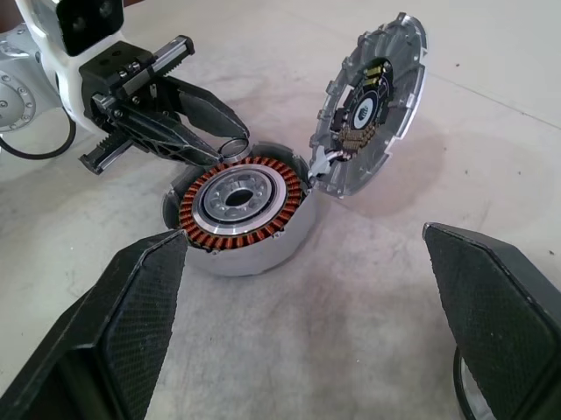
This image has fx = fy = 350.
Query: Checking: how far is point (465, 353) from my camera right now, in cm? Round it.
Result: Point (465, 353) lies at roughly 8 cm from the camera.
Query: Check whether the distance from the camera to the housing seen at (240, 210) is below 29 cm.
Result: yes
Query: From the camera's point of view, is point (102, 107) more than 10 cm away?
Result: yes
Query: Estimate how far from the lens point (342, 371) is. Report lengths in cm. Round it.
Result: In camera coordinates, point (342, 371) has a depth of 16 cm.
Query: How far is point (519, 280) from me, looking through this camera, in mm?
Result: From the lens, point (519, 280) is about 64 mm away.
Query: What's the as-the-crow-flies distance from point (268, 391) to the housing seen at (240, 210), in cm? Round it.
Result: Measured in 3D, the distance from point (268, 391) to the housing seen at (240, 210) is 9 cm.
